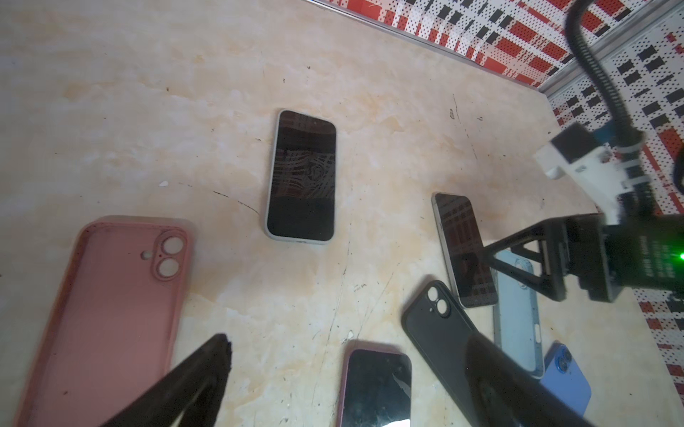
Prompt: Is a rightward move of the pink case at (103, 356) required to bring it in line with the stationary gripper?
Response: yep

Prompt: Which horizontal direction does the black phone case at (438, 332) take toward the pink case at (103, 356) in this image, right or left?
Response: left

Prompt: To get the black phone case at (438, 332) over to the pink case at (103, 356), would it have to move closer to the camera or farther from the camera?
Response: closer

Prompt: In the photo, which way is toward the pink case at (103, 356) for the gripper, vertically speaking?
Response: down

